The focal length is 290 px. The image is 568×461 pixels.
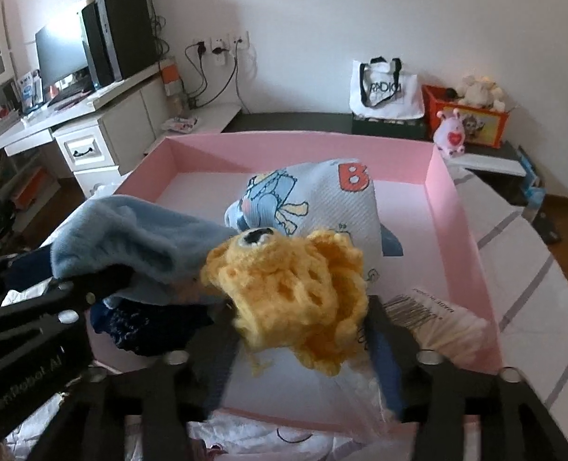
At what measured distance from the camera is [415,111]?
3.198 ft

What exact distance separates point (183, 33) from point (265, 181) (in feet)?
4.290

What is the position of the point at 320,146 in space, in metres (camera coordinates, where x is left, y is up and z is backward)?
(-0.035, 0.082, -0.272)

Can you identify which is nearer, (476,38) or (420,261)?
(420,261)

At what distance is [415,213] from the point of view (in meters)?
0.241

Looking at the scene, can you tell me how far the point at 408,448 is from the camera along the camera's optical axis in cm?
10.9

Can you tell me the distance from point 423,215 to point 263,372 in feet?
0.618

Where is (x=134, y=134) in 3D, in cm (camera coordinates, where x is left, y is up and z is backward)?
(59.8, 37.5, -99.0)

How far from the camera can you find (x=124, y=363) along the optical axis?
0.162 metres

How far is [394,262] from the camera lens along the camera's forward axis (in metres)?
0.205

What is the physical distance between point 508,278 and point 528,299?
25mm

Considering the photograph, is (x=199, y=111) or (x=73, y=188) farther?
(x=73, y=188)

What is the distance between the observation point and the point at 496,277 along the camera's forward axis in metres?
0.178

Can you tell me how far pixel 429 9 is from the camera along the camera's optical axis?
0.790m

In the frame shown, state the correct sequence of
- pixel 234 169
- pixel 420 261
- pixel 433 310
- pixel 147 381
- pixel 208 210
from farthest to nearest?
1. pixel 234 169
2. pixel 208 210
3. pixel 420 261
4. pixel 433 310
5. pixel 147 381

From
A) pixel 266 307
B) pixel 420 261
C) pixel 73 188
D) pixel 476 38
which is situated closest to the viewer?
pixel 266 307

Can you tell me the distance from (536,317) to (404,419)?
0.583 ft

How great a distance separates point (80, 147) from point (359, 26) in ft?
3.901

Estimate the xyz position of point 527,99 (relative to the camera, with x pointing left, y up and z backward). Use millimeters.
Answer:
(-1155, 634, -899)

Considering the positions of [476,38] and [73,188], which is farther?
[73,188]

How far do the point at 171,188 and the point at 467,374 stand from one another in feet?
1.018

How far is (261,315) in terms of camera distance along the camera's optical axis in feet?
0.305

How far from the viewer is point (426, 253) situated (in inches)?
8.17
